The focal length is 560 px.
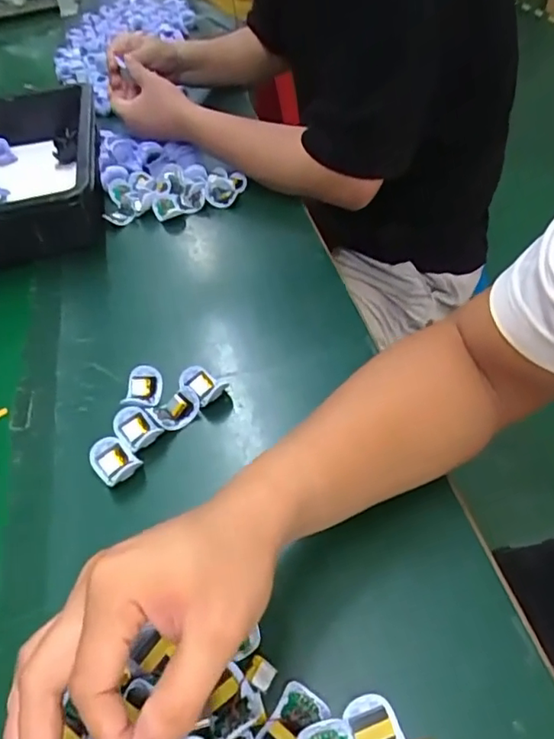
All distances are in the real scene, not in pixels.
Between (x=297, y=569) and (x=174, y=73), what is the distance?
786 mm

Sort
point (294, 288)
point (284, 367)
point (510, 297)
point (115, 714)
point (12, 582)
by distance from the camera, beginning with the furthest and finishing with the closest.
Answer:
point (294, 288)
point (284, 367)
point (12, 582)
point (510, 297)
point (115, 714)

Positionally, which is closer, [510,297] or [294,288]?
[510,297]

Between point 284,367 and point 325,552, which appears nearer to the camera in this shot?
point 325,552

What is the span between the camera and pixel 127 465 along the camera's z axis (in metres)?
0.441

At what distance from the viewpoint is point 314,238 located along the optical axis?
2.215 feet

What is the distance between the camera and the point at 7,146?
0.835 metres

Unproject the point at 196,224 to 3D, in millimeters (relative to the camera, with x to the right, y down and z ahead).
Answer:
(-100, -181, 703)

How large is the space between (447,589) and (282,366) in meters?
0.235

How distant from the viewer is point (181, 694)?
9.36 inches

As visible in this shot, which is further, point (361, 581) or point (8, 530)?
point (8, 530)

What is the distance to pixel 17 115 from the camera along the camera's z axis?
0.841 m

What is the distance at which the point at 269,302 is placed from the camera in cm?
61.6

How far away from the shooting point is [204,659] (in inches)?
9.55

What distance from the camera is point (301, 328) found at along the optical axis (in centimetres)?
57.0

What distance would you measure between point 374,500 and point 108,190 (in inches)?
22.78

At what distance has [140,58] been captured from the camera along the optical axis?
2.558 feet

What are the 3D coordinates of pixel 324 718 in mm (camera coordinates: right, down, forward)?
(26, 189, 307)

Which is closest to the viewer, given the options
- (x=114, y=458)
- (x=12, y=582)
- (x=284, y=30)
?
(x=12, y=582)

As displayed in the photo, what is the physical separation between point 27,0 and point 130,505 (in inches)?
55.00

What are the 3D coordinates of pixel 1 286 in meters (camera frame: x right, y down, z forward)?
(-0.330, -0.099, 0.677)

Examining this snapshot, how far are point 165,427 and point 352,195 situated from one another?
1.271 feet

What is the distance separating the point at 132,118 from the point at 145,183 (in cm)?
14.7
